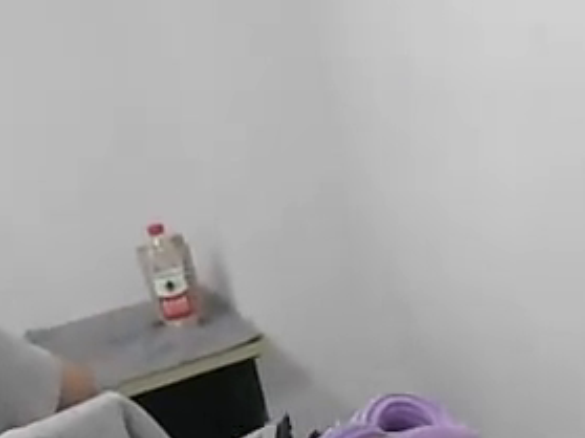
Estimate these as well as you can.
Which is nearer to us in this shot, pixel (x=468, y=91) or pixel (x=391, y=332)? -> pixel (x=468, y=91)
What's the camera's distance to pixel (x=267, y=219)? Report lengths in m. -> roughly 2.04 meters
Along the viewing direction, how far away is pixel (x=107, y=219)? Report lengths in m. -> roughly 2.12 meters
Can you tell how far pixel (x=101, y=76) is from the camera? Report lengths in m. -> roughly 2.10 meters
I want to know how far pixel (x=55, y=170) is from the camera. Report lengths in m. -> roughly 2.10 meters
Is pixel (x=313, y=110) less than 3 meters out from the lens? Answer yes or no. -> yes
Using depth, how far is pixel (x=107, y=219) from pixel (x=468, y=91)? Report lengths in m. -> roughly 0.99 meters
